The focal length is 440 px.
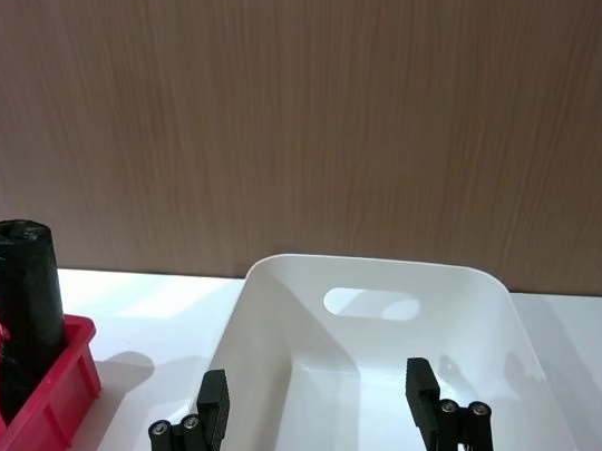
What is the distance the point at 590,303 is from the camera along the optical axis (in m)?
0.474

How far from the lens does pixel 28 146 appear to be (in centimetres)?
46.8

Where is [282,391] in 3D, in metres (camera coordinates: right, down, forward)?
(-0.016, 0.144, 0.376)

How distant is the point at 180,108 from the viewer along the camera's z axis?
430 millimetres

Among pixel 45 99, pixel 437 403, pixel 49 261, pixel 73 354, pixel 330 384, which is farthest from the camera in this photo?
pixel 45 99

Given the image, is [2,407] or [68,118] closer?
[2,407]

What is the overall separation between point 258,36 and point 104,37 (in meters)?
0.142

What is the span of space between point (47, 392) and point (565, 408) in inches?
15.97

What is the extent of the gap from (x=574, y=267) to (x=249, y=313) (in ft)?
1.198

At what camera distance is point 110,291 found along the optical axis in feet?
1.674

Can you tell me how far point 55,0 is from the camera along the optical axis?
39.4cm

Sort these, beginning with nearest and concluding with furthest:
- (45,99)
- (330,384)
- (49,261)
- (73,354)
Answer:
(49,261) < (73,354) < (330,384) < (45,99)

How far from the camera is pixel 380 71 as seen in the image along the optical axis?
393 millimetres

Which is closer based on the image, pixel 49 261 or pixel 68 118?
pixel 49 261

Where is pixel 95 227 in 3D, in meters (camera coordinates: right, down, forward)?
(-0.239, 0.003, 0.512)

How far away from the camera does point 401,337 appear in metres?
0.373

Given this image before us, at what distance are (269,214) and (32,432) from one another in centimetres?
28.2

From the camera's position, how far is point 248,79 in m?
0.410

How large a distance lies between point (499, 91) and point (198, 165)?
0.296m

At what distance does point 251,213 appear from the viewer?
48.0 cm

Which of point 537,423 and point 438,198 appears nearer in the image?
point 537,423

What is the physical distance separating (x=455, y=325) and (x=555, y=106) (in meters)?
0.217

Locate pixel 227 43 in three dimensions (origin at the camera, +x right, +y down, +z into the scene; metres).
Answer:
(-0.065, -0.162, 0.396)
